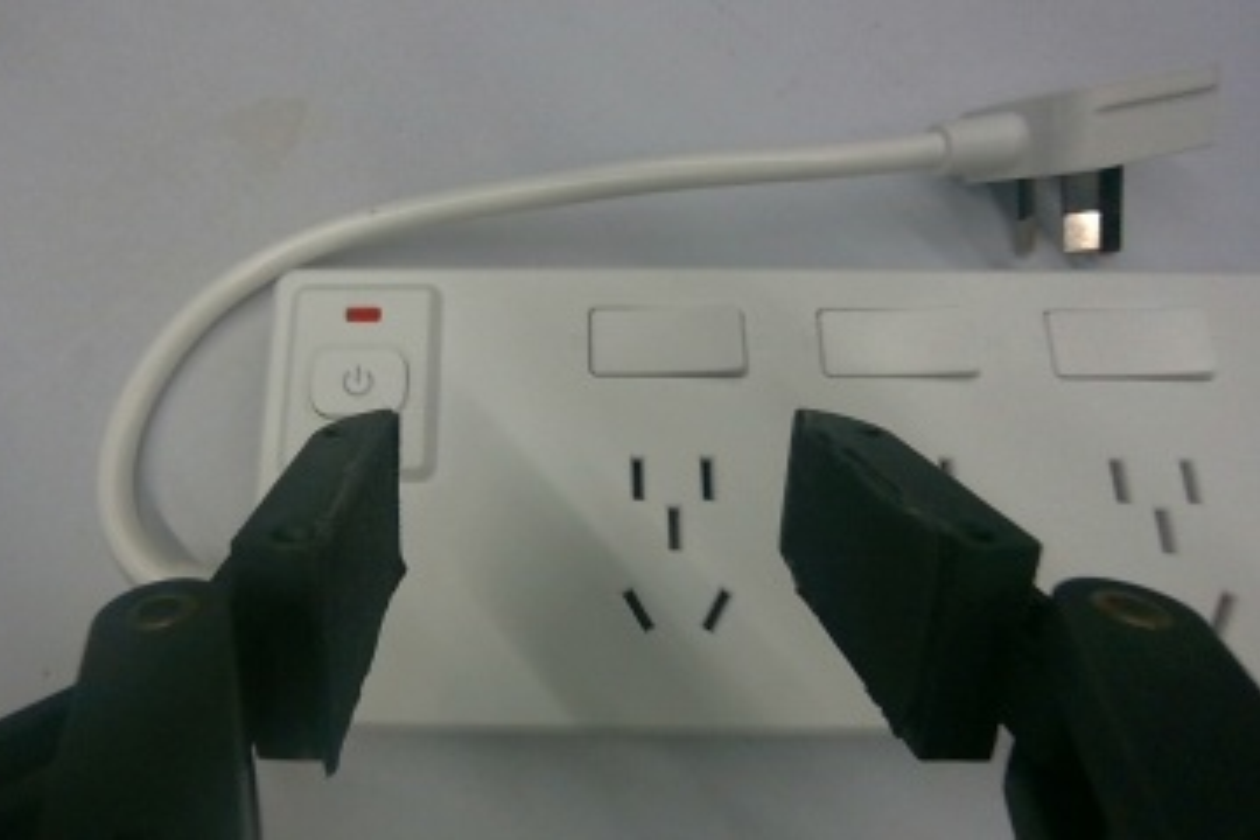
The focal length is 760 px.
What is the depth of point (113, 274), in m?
0.180
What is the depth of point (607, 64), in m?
0.192
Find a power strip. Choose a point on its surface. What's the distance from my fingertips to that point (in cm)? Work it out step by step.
Where the fingertips would meet: at (583, 463), depth ≈ 11.2 cm
Power strip: at (593, 390), depth ≈ 14.4 cm
Forward = object depth − fingertip depth = 14.4 − 11.2 = 3.2 cm
Right of the fingertips ≈ 0.4 cm
Down from the fingertips ≈ -1.2 cm
Total distance = √(forward² + right² + down²) = √(3.2² + 0.4² + (-1.2)²) = 3.4 cm
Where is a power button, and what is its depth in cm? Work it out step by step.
Pixel: (358, 383)
Edge pixels: (313, 385), (407, 385)
Size in pixels = 407 − 313 = 94 px
Actual size ≈ 1.8 cm
Depth = focal length × actual size / size in pixels = 760 × 1.8 / 94 = 14.6 cm
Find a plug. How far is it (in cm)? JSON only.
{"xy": [1048, 148], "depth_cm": 15.1}
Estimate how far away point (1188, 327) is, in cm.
14.3
